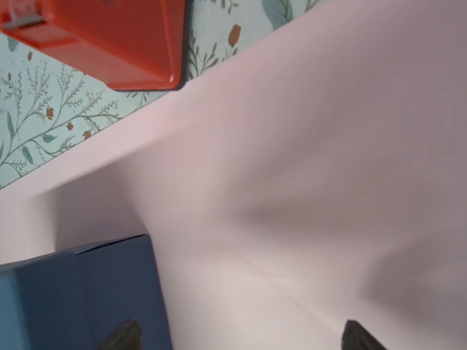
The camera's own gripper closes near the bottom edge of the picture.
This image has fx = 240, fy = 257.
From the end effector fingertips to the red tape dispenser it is 13.0 centimeters.
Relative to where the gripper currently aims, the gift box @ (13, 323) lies 9.1 centimeters to the left and 0.5 centimeters up.
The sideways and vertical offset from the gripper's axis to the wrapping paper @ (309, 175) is 3.3 centimeters to the right and 4.5 centimeters up.
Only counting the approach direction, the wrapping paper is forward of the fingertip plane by 4.9 centimeters.
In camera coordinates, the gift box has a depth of 9.5 centimeters.
